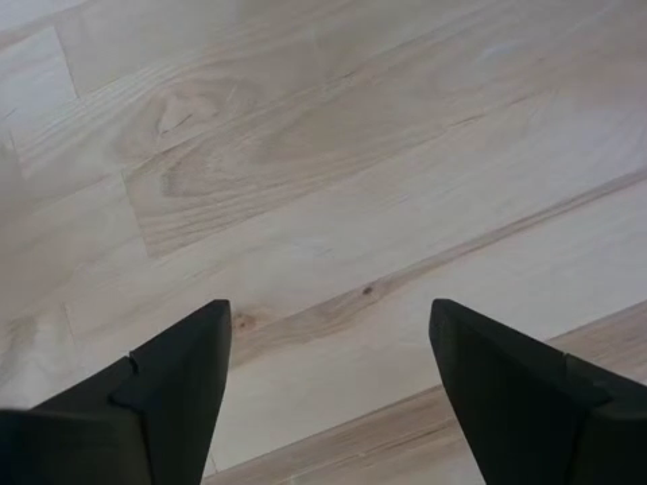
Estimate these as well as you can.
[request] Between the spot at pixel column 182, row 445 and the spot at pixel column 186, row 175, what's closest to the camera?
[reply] the spot at pixel column 182, row 445
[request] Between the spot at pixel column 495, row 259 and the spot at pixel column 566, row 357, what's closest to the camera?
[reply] the spot at pixel column 566, row 357
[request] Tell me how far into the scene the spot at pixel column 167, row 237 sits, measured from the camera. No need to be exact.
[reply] 20 centimeters
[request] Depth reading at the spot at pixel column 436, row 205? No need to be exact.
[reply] 19 centimeters
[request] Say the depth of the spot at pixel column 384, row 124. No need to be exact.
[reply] 20 centimeters
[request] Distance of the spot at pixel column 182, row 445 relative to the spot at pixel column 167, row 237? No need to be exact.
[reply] 14 centimeters
